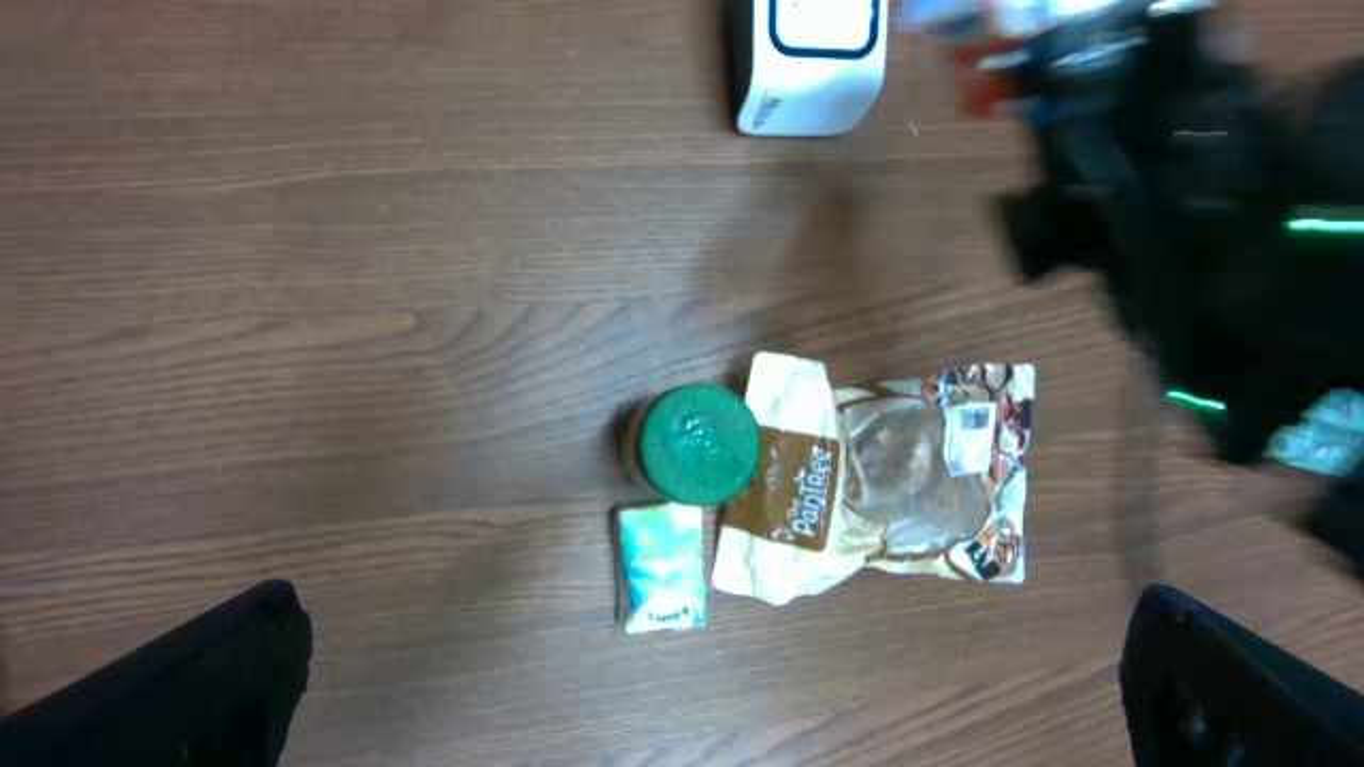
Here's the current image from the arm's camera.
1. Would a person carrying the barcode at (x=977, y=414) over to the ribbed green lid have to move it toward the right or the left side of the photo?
left
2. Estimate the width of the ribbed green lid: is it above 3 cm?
yes
